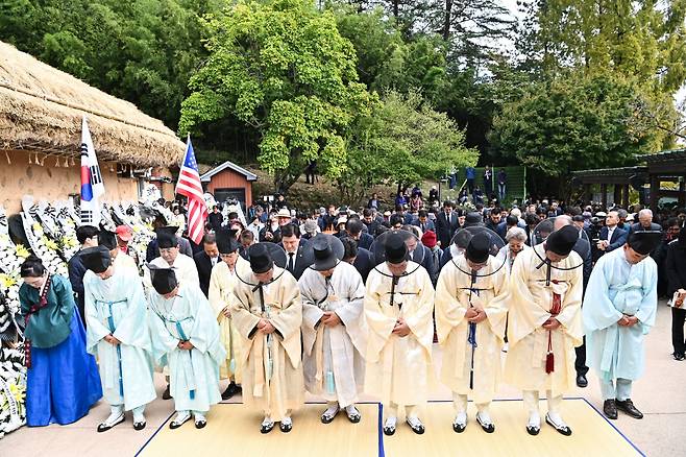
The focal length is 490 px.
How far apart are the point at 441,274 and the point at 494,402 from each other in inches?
70.7

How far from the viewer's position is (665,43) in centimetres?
2628

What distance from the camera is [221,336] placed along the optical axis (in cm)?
619

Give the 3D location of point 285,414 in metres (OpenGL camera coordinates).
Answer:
(-0.63, -2.02, -5.30)

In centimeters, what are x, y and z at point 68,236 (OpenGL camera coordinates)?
(-471, -13, -838)

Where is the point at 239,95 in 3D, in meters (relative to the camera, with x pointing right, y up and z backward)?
(-4.60, 5.90, -21.69)

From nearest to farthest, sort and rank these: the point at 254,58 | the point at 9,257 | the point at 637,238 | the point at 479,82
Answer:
the point at 637,238 < the point at 9,257 < the point at 254,58 < the point at 479,82

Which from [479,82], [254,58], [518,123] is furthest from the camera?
[479,82]

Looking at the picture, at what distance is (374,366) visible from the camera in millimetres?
5180

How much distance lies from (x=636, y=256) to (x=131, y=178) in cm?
1160

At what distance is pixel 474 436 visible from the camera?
5.00m

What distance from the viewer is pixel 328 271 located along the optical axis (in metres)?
5.17

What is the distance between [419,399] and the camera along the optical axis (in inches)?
198

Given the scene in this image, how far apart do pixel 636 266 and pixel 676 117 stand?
13069 millimetres

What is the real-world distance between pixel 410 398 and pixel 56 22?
93.1 ft

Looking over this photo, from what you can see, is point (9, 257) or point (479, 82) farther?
point (479, 82)

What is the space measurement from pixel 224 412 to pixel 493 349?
3151mm

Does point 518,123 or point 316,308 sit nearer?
point 316,308

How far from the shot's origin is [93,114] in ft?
32.1

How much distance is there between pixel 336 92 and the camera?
72.1 ft

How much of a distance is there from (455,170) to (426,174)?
1937mm

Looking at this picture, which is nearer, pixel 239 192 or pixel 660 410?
pixel 660 410

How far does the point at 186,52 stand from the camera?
86.1ft
